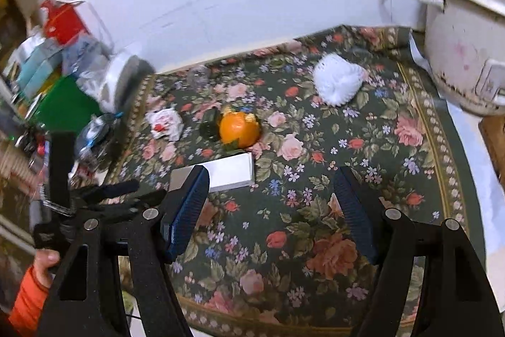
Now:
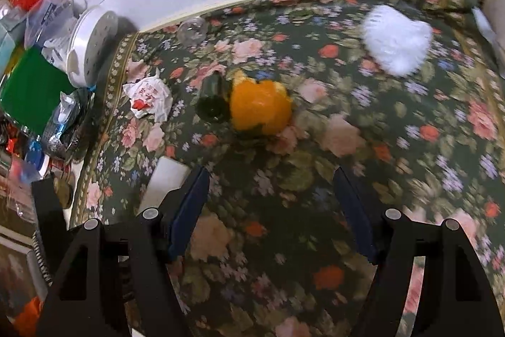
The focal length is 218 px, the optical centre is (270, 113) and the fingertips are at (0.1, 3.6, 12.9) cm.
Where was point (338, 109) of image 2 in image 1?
[291, 131]
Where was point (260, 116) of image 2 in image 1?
[237, 135]
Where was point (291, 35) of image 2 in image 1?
[268, 80]
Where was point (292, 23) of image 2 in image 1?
[270, 71]
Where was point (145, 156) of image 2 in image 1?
[161, 164]
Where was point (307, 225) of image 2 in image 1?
[264, 203]
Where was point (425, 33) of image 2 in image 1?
[355, 72]
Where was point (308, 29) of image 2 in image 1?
[280, 75]
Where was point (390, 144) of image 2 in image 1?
[325, 151]
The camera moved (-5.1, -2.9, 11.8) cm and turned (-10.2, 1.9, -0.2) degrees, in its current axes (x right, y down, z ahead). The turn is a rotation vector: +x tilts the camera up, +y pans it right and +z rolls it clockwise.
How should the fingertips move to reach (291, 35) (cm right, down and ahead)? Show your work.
Same point in image 1: (268, 80)
Lens distortion: too large to triangulate
Depth by eye ≈ 30.6 cm
Right of the camera ≈ 3.1 cm
Down from the camera ≈ -11.6 cm
From the fingertips = (right, down, depth) − fingertips = (3.1, -11.6, 30.6) − (0.1, 3.6, 12.9) = (3.0, -15.2, 17.7) cm
Between the fingers? no
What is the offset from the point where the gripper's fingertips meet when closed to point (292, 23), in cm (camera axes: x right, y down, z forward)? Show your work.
Same point in image 1: (270, 71)
Lens distortion: too large to triangulate
Depth by eye ≈ 32.2 cm
Right of the camera ≈ 3.4 cm
Down from the camera ≈ -14.3 cm
From the fingertips = (right, down, depth) − fingertips = (3.4, -14.3, 32.2) − (0.1, 3.6, 12.9) = (3.3, -17.9, 19.3) cm
Between the fingers? no
